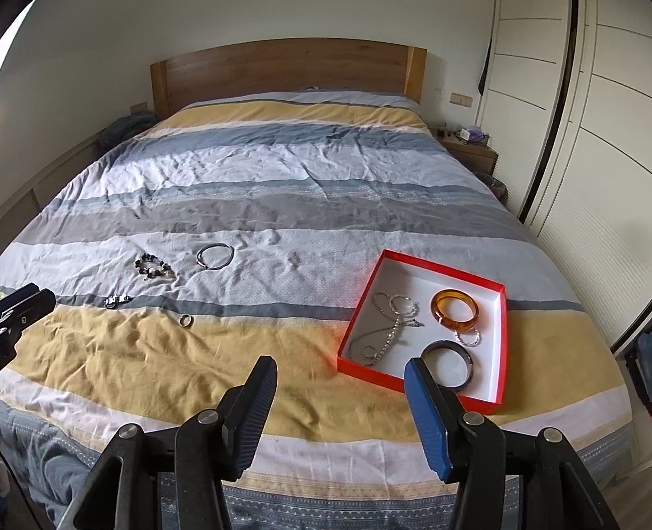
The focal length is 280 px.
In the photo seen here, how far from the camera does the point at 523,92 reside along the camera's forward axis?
3.698ft

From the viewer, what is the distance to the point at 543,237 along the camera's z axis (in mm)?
1161

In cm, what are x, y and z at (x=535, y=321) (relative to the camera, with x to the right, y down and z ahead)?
(34.3, 8.6, 36.6)

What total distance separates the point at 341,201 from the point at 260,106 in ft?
3.507

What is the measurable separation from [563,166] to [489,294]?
1.182 metres

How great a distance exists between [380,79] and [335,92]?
36.7 cm

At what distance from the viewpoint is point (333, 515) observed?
184 millimetres

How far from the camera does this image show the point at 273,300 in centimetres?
40.2

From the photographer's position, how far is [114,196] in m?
0.709

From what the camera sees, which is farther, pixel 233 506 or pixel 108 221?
pixel 108 221

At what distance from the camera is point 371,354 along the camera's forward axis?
0.342 m

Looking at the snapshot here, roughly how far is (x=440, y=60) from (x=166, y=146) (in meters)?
1.756

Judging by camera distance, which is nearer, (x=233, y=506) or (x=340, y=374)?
(x=233, y=506)

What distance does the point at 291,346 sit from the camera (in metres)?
0.347

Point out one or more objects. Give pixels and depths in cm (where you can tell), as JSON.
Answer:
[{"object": "red box", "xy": [491, 393], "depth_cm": 28.5}, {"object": "bed", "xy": [159, 358], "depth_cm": 31.3}, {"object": "amber bangle", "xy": [454, 311]}, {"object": "dark bangle", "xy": [447, 365]}]

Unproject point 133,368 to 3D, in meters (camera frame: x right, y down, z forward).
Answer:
(-0.259, 0.129, 0.295)

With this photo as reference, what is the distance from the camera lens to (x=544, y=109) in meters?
1.000

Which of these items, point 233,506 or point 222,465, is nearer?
point 222,465
